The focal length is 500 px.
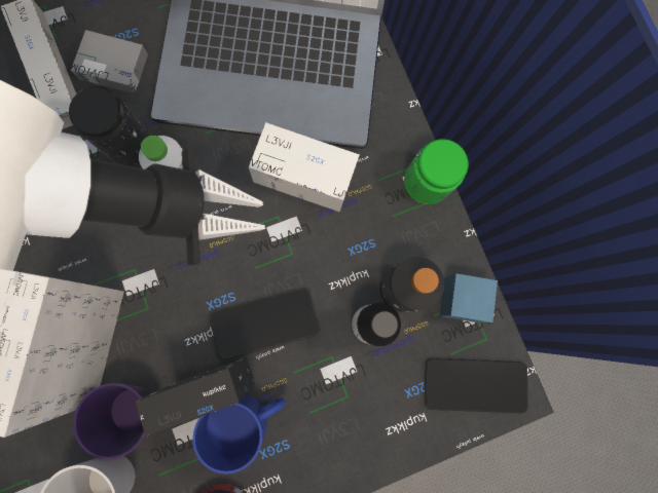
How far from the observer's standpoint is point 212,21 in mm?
775

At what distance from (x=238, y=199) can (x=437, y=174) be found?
30.6 centimetres

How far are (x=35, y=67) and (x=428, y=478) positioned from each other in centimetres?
145.0

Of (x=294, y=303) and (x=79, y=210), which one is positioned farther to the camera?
(x=294, y=303)

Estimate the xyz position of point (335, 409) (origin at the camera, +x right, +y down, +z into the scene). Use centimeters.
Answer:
(0.9, 22.9, 70.8)

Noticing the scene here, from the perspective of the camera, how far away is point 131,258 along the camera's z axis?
72.5cm

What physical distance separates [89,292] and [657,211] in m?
0.726

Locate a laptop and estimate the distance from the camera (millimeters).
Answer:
(270, 67), 767 millimeters

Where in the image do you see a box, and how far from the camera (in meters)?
[194,396], 0.529 meters

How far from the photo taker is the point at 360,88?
77.0 cm

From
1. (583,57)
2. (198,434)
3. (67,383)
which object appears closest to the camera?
(67,383)

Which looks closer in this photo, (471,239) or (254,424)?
(254,424)

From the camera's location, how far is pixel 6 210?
12.07 inches

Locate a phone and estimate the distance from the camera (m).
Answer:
[263,324], 0.713 m

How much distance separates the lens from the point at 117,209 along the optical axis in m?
0.375

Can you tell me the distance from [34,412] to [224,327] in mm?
251

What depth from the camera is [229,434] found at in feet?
2.270

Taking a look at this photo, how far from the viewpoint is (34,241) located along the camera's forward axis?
722 mm

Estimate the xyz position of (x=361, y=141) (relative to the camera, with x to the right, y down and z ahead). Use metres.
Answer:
(0.049, -0.159, 0.758)

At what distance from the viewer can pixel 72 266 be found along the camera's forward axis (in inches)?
28.31
